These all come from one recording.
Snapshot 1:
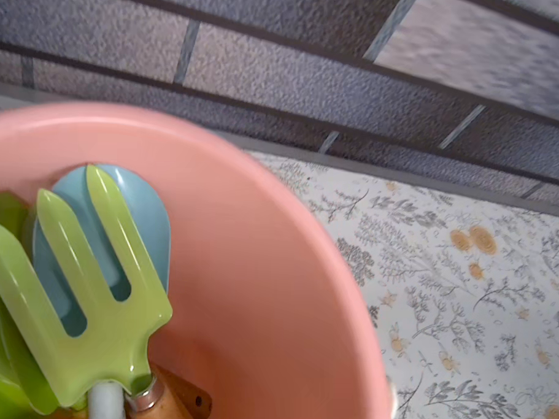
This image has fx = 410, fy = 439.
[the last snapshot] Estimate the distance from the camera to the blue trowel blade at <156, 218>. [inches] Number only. 8.0
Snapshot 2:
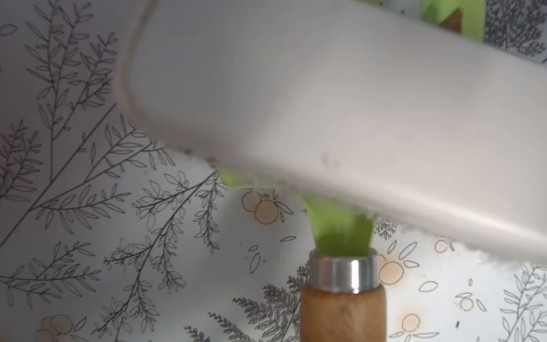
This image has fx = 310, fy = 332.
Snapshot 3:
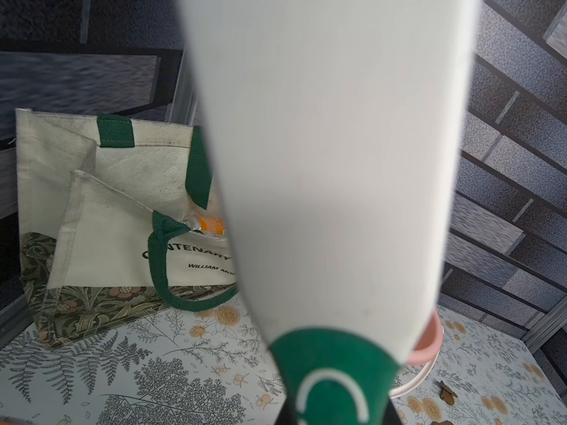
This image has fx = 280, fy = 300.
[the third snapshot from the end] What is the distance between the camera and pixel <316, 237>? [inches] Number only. 7.6
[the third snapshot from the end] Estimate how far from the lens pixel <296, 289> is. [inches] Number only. 8.0
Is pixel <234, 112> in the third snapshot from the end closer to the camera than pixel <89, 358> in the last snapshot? No.
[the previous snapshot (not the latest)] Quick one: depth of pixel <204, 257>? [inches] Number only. 5.6
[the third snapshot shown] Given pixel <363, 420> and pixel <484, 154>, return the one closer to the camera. pixel <363, 420>
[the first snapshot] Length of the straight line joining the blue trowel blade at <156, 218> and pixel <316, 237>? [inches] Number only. 3.1
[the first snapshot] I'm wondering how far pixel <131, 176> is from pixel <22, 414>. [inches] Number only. 4.2
